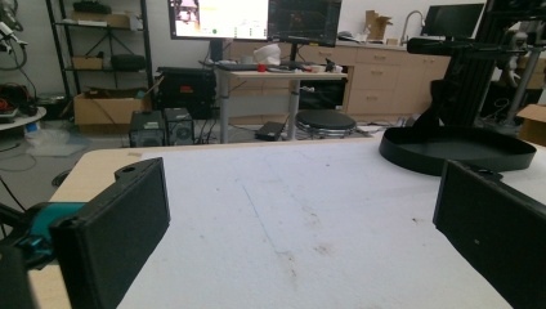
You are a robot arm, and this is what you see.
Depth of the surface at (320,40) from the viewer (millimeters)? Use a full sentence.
The surface at (320,40) lies at roughly 1968 millimeters from the camera.
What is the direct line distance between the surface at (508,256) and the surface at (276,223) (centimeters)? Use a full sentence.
The 3D distance between the surface at (508,256) and the surface at (276,223) comes to 23.4 centimeters.
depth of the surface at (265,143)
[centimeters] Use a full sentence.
The surface at (265,143) has a depth from the camera of 51.3 centimeters.
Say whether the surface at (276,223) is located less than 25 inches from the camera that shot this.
yep
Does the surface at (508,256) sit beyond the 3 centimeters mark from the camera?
yep
